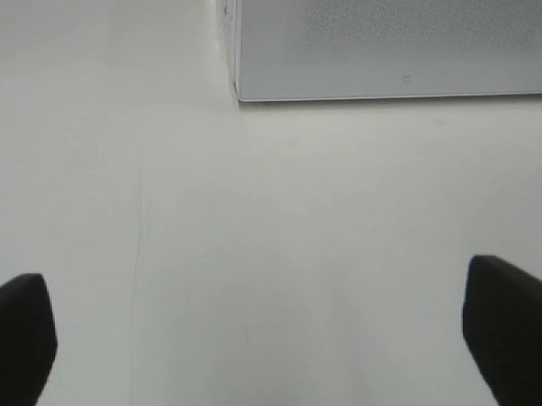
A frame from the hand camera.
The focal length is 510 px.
Input: quick q: the spot at pixel <397, 193> farther from cam than the spot at pixel <233, 379>?
A. No B. Yes
Output: B
Input: What is the distance between the camera and the spot at pixel <388, 59>?
A. 235 millimetres B. 504 millimetres
Output: B
Input: How much distance lies between the spot at pixel <259, 19> and the spot at pixel <464, 181>, point to point?
A. 123 millimetres B. 62 millimetres C. 245 millimetres D. 31 millimetres
Output: C
Input: How far is the spot at pixel <397, 193> from the spot at pixel <388, 59>?
A. 244 millimetres B. 136 millimetres
Output: B
Input: how far past the spot at pixel <259, 19> is the spot at pixel <498, 110>, depth-wise
A. 228 millimetres B. 61 millimetres C. 31 millimetres D. 117 millimetres
Output: D
